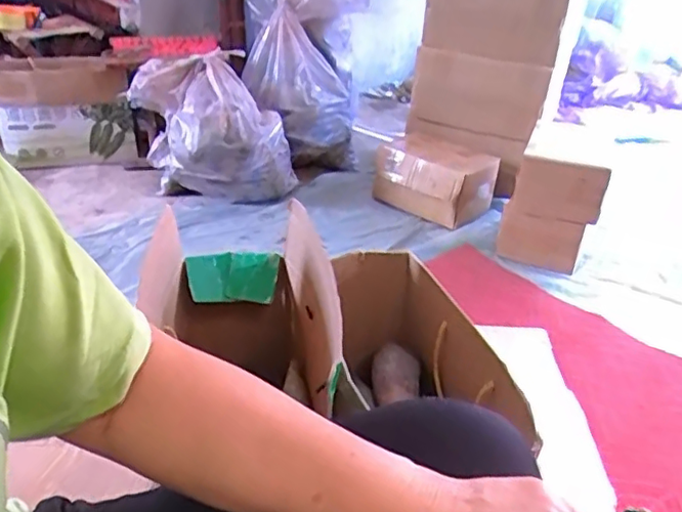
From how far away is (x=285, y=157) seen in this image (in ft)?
5.570

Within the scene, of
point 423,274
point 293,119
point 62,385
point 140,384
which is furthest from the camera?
point 293,119

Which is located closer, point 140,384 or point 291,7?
point 140,384

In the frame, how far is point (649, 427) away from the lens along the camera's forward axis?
3.158 feet

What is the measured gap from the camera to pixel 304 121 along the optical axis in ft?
6.042

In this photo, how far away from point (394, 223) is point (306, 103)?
47.0 centimetres

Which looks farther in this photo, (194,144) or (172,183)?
(172,183)

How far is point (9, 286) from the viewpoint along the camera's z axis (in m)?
0.270

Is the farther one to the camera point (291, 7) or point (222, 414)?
point (291, 7)

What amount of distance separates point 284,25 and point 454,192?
704mm

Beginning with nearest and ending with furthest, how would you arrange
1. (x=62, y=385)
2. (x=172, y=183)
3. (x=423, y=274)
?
(x=62, y=385)
(x=423, y=274)
(x=172, y=183)

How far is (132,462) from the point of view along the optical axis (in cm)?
35.8

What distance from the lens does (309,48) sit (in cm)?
184.4

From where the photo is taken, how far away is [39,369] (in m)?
0.311

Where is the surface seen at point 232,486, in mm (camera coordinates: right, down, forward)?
(-57, 123, 329)

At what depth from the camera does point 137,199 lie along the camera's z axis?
5.621ft

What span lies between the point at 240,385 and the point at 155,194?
1425 mm

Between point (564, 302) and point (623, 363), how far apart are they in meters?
0.210

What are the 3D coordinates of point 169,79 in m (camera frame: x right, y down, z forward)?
(-0.443, -0.457, 1.603)

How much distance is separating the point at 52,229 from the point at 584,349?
1.033 meters

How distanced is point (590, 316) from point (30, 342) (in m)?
1.144

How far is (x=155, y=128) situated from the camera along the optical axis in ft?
6.231

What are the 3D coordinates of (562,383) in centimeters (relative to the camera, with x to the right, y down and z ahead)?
(36.8, 21.2, 103.0)
